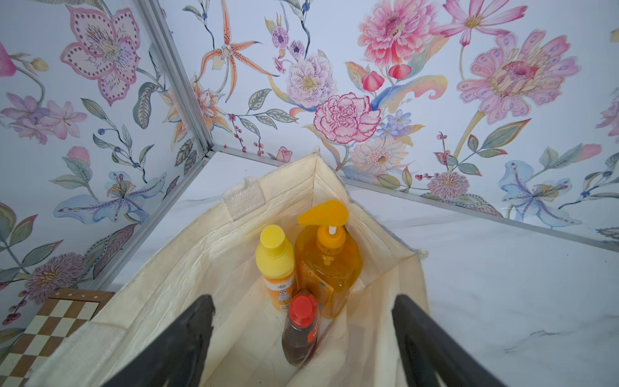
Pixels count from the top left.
(1) i need the depth for point column 98, row 322
Give it in mm.
Solution: The depth of point column 98, row 322 is 160 mm.
(2) quick check: point column 358, row 133 or point column 389, row 291 closer to cam?
Solution: In the depth comparison of point column 358, row 133 and point column 389, row 291, the closer one is point column 389, row 291.
(3) What is the depth value of point column 161, row 360, in mm?
Solution: Point column 161, row 360 lies at roughly 64 mm from the camera.
(4) Can you tell me whether point column 348, row 133 or point column 209, row 258 is closer to the camera?
Solution: Between point column 348, row 133 and point column 209, row 258, the one more in the foreground is point column 209, row 258.
